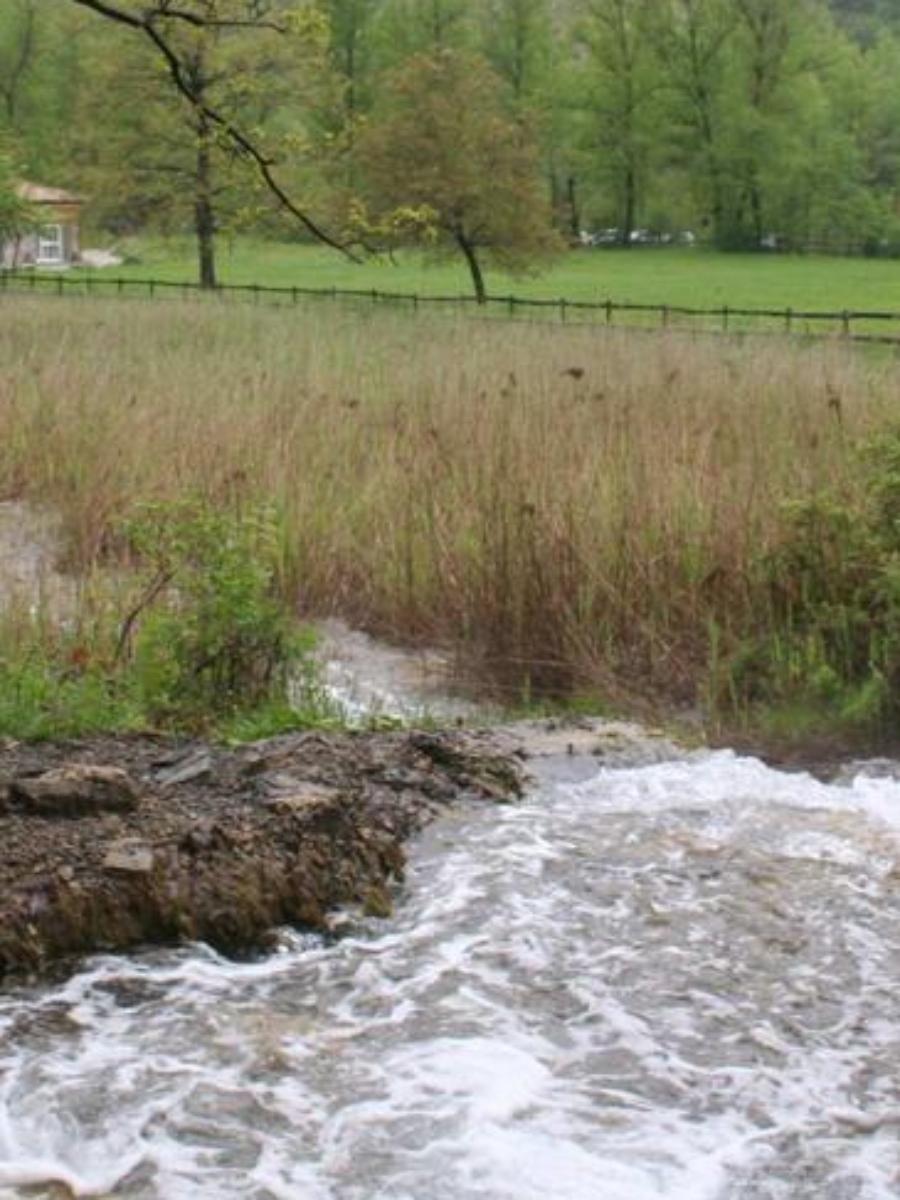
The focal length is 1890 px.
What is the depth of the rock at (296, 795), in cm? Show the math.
Endpoints: (261, 789), (342, 806)
Actual size ≈ 30.6 cm
Size in the image = sqrt((342 - 261)^2 + (806 - 789)^2) = 83 px
Distance from the camera = focal length * actual size / size in the image = 1890 * 30.6 / 83 = 696.8 cm
